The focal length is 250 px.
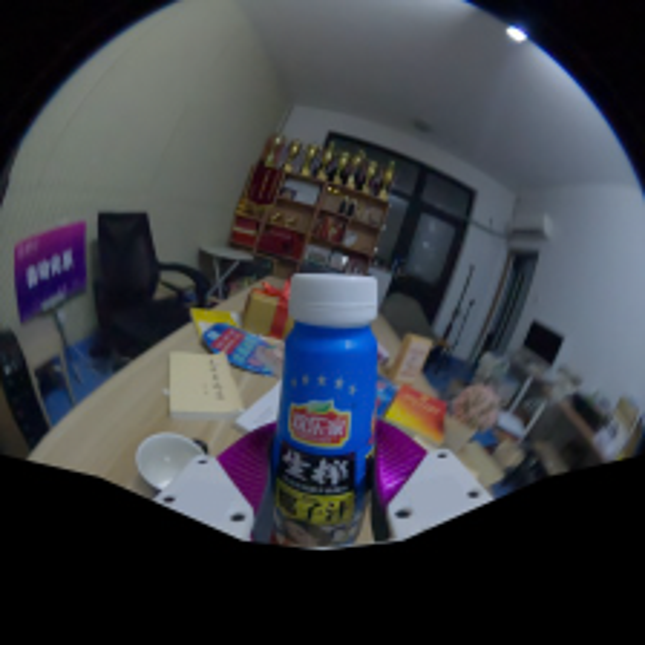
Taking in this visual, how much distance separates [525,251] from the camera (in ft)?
8.64

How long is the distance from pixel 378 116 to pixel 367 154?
2.171ft

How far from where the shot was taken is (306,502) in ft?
0.29

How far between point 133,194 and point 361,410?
1909mm

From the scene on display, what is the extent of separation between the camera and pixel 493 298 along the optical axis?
3.44 meters

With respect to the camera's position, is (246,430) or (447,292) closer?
(246,430)

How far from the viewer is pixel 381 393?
625mm

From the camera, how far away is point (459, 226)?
10.415ft

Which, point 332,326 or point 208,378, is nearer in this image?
point 332,326

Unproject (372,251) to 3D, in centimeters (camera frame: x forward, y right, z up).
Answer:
(313.1, 63.1, 89.3)

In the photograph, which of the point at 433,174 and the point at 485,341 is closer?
the point at 433,174

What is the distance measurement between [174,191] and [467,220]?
12.290 feet

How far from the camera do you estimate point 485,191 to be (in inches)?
114.70

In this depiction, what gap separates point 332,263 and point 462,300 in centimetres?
210.4

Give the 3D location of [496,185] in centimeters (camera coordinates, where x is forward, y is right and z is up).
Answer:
(285.6, 279.0, 218.7)

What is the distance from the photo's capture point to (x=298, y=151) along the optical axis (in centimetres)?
275.2

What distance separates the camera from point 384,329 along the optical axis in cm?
138.8

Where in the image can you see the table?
(116, 433)
